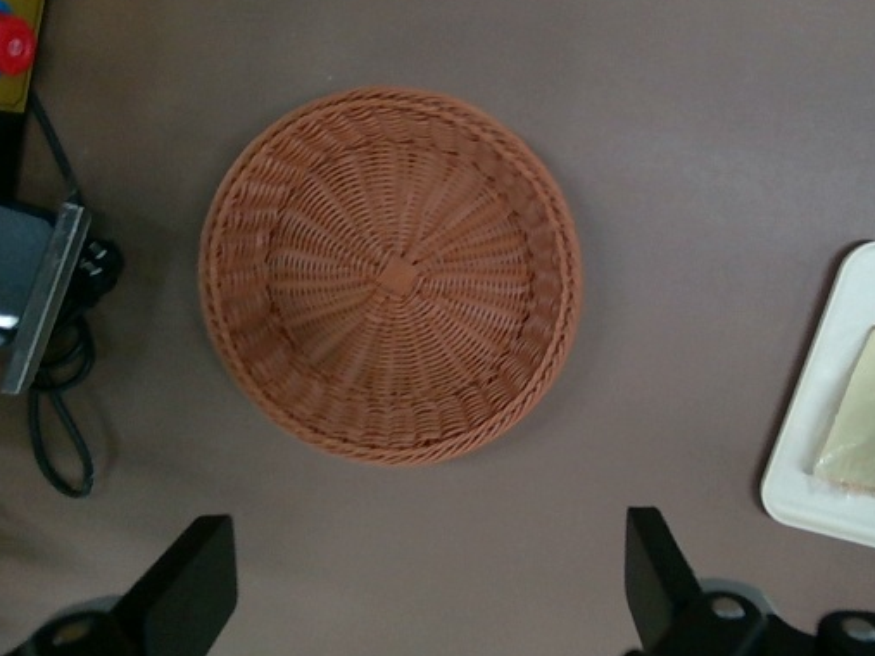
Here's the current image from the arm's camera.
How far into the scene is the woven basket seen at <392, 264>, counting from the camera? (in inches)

21.8

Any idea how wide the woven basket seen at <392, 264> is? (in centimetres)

29.2

